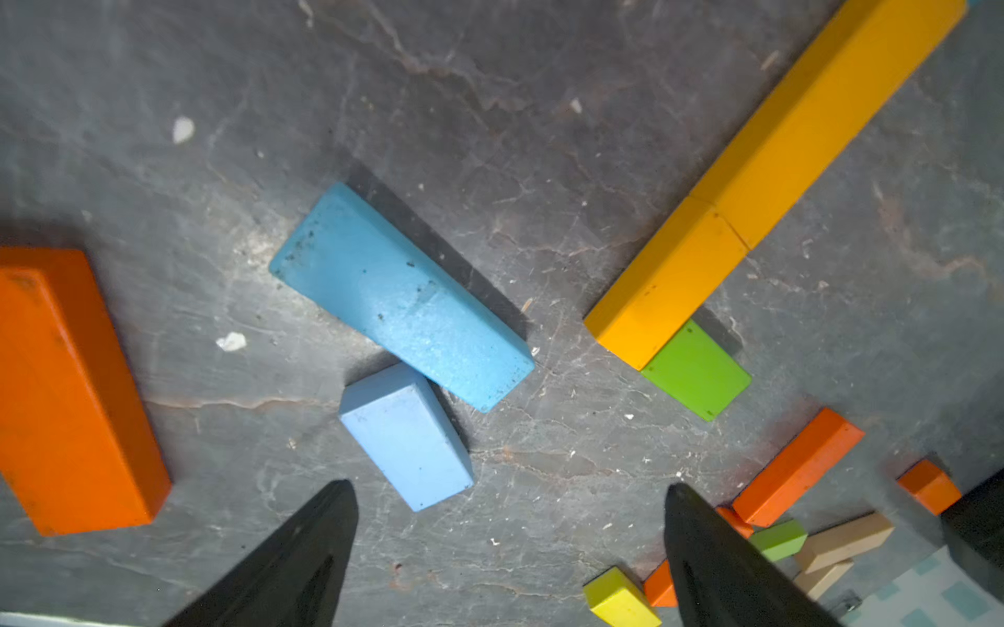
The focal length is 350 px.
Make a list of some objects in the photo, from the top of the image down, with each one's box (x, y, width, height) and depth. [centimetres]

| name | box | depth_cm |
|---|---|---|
| yellow wooden block | [691, 0, 276, 249] | 10.9 |
| blue wooden block | [269, 183, 265, 229] | 9.8 |
| yellow wooden block | [585, 198, 163, 172] | 12.7 |
| green wooden block | [642, 320, 109, 102] | 15.3 |
| blue wooden block | [340, 363, 133, 149] | 12.5 |
| orange wooden block | [733, 409, 131, 118] | 21.8 |
| beige wooden block | [794, 513, 100, 60] | 30.8 |
| green wooden block | [749, 520, 58, 42] | 27.6 |
| beige wooden block | [794, 559, 59, 42] | 34.5 |

